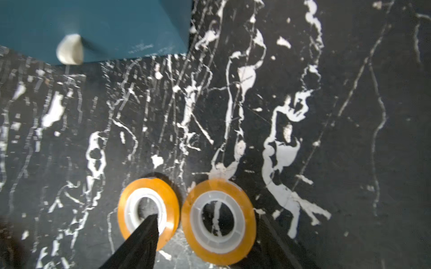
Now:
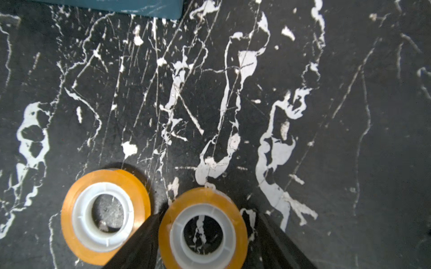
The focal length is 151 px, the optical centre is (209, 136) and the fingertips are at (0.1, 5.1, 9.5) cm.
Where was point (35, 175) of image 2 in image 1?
[98, 183]
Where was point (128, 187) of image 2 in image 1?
[162, 192]
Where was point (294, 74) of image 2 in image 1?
[292, 79]
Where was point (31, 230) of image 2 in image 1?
[97, 223]
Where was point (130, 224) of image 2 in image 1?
[164, 223]
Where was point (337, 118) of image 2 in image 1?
[344, 116]
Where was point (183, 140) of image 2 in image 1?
[197, 150]
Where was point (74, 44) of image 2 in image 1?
[116, 87]
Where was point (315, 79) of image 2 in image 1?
[316, 80]
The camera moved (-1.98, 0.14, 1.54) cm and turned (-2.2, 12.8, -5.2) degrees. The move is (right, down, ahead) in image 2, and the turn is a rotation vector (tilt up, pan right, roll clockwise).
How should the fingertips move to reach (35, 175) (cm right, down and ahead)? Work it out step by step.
In image 1: (98, 183)
Lens distortion: small
Without the rotation = (98, 183) rotated by (2.2, -12.8, 5.2) degrees = (32, 173)
Parallax in x = 32 − 35 = -3 px, too small to triangulate
Depth by eye ≈ 10.5 cm
Right of the camera ≈ -12.1 cm
Down from the camera ≈ 2.5 cm
From the fingertips = (right, down, depth) − fingertips = (-12.1, 2.5, 10.5) − (0.1, 5.1, 9.5) = (-12.2, -2.6, 1.0) cm
Would the fingertips close on that exact spot? no
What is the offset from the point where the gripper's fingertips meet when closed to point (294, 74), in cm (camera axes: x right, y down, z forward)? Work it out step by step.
In image 1: (292, 79)
Lens distortion: small
Without the rotation = (292, 79) rotated by (2.2, -12.8, 5.2) degrees = (258, 84)
Parallax in x = 258 − 294 = -36 px
Pixels from centre = 258 − 209 = 49 px
Depth = (focal length × move right − pixels from centre × move ahead) / parallax = (151 × (-1.98) − 49 × 1.54) / (-36) = (-298.98 − 75.46) / (-36) = -374.44 / (-36) = 10.4 cm
Right of the camera ≈ 5.9 cm
Down from the camera ≈ -4.0 cm
From the fingertips = (right, down, depth) − fingertips = (5.9, -4.0, 10.4) − (0.1, 5.1, 9.5) = (5.8, -9.1, 0.9) cm
Would the fingertips close on that exact spot? no
